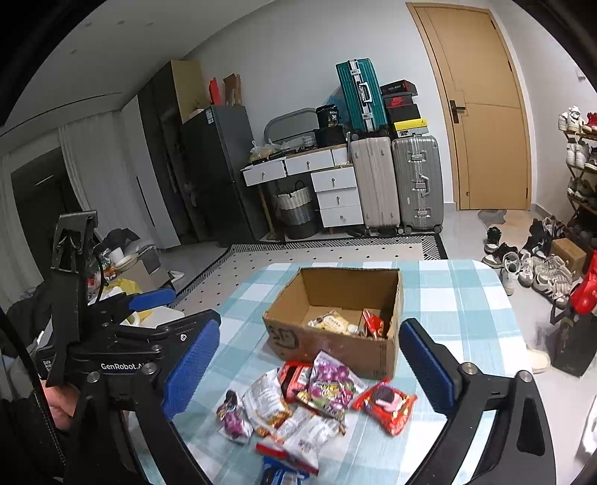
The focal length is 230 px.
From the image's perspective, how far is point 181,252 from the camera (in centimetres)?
272.4

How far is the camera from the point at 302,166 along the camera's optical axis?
5.746 feet

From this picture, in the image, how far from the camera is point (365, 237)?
1.843m

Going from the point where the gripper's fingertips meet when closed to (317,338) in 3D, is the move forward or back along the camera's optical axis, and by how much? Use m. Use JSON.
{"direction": "forward", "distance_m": 0.182}

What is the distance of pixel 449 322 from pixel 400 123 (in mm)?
1642

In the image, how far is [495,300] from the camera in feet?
1.160

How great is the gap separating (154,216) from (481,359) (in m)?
3.413

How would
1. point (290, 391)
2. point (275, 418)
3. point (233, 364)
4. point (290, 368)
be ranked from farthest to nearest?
point (233, 364)
point (290, 368)
point (290, 391)
point (275, 418)

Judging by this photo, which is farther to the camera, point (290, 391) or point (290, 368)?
point (290, 368)

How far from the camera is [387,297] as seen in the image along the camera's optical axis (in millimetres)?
419

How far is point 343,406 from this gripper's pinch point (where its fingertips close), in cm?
20.7

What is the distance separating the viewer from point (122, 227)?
2347 millimetres

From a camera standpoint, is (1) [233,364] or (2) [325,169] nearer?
(1) [233,364]

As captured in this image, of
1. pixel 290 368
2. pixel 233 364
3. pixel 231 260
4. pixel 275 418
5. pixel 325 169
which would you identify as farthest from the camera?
pixel 231 260

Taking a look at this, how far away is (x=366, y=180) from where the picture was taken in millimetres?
1656

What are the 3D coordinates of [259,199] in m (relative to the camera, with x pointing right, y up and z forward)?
(-0.487, 0.586, 2.208)

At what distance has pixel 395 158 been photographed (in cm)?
150.5

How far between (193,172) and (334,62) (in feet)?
5.901

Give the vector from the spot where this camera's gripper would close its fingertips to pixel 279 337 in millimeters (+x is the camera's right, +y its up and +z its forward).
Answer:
(-48, -91, 223)

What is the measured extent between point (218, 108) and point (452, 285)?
2.196 metres

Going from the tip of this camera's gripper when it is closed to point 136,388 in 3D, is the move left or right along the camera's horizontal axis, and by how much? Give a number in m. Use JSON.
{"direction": "left", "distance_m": 0.058}

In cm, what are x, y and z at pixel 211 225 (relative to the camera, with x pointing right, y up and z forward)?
(-107.5, 36.1, 236.9)

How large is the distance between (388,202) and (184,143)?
2112 millimetres

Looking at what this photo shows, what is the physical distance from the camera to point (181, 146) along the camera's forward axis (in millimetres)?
1976

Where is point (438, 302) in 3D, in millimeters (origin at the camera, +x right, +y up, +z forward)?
(266, -90, 412)

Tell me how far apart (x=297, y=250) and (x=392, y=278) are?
1.533 metres

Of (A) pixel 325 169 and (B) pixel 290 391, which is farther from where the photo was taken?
(A) pixel 325 169
